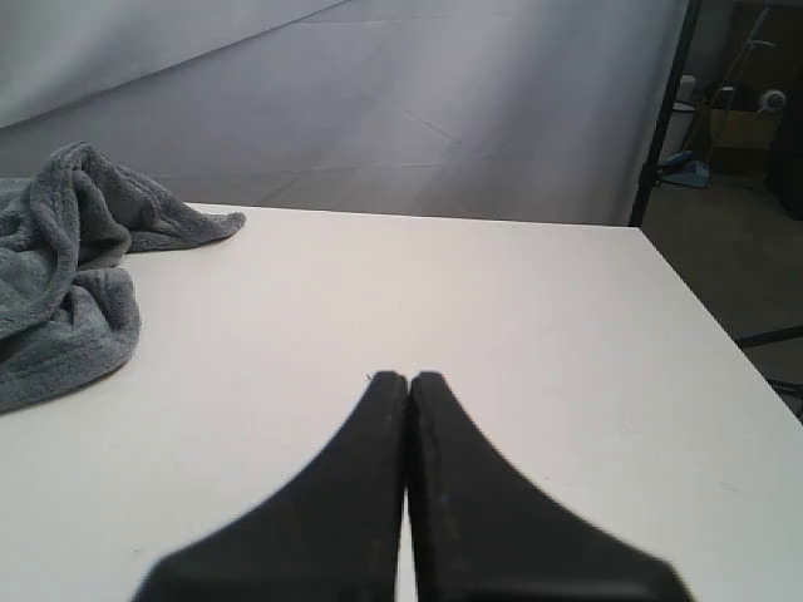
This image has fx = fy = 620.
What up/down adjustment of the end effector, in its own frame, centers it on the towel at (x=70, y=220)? Down 1.4 inches.
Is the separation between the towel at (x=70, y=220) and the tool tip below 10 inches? No.
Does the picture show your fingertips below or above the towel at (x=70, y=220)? Below.
